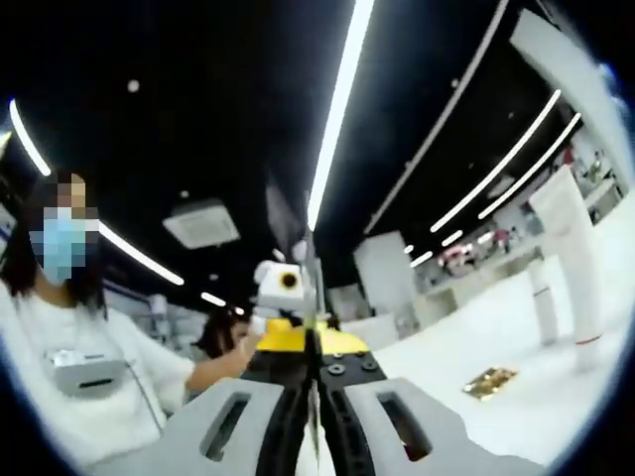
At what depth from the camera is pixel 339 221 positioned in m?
4.164

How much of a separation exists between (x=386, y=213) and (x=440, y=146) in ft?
6.015

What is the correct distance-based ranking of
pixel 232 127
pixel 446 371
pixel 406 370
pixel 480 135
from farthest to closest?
pixel 480 135
pixel 232 127
pixel 406 370
pixel 446 371

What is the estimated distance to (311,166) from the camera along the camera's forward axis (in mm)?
2620

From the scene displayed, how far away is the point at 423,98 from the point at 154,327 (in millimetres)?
6655

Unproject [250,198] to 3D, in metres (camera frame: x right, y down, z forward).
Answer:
(-0.921, -0.538, 2.832)

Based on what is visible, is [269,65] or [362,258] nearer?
[269,65]

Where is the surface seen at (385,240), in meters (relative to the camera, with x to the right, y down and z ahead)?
(1.544, 0.076, 4.528)

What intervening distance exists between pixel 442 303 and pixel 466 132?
9.176 feet

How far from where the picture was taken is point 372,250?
4.495m

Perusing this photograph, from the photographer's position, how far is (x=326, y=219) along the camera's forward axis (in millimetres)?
4016

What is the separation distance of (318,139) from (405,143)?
4.345 ft

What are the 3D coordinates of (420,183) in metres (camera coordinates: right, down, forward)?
(1.940, -0.992, 3.510)

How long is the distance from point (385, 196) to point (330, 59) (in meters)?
2.691

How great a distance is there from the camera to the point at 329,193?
3.387 meters

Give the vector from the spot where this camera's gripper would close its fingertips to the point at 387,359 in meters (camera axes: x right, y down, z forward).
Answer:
(0.187, 0.286, 0.364)

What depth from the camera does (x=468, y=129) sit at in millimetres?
2366

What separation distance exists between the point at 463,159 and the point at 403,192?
140.8 centimetres

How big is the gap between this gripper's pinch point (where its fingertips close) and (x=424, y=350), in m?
0.469

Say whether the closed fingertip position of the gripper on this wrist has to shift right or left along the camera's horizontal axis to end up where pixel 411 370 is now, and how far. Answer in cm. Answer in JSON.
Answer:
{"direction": "right", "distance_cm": 18.6}

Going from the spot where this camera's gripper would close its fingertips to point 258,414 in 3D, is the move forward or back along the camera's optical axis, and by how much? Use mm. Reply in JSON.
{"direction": "back", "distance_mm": 83}

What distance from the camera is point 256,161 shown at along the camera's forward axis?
2.331 m

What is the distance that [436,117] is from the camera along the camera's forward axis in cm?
221.9

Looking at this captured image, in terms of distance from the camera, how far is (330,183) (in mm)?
3176

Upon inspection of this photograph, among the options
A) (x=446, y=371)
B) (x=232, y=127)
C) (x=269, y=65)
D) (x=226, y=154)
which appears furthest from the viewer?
(x=226, y=154)

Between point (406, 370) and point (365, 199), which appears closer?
point (406, 370)

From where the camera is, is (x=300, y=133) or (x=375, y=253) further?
(x=375, y=253)
